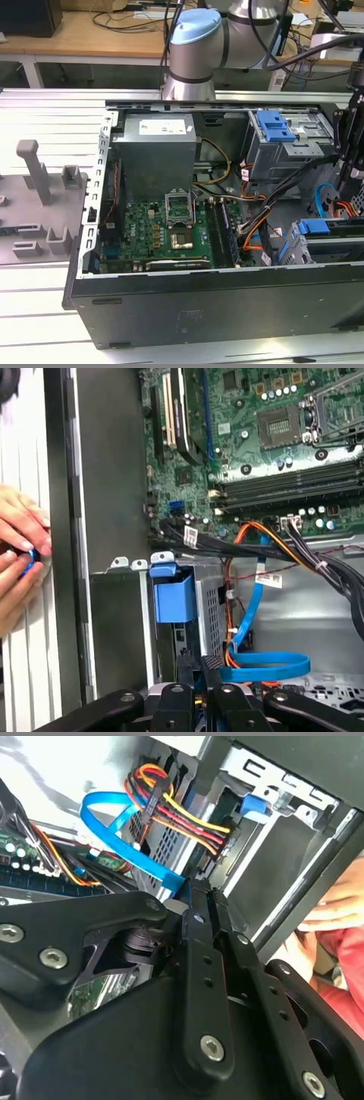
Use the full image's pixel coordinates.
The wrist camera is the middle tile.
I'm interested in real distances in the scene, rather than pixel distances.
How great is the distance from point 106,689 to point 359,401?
1.154 feet

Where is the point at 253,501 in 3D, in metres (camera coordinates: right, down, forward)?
(0.074, -0.051, 0.318)

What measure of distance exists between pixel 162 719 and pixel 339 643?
0.275 meters

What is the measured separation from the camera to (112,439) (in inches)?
11.35

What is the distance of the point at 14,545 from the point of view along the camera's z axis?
1.327ft

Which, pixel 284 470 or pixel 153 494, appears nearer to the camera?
pixel 284 470

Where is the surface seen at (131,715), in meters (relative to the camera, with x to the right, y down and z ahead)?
(-0.017, 0.056, 0.101)

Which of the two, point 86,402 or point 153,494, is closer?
point 86,402

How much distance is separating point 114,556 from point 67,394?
134 mm

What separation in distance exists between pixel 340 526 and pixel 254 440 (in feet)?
0.416

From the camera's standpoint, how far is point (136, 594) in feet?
1.078

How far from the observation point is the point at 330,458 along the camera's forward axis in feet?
0.981

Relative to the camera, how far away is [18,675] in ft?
1.520

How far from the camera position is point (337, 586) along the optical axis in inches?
9.45

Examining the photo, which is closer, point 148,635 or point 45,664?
point 148,635

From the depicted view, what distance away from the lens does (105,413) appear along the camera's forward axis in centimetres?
27.7

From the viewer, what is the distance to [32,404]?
0.476 meters

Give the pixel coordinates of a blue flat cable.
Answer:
(271, 673)
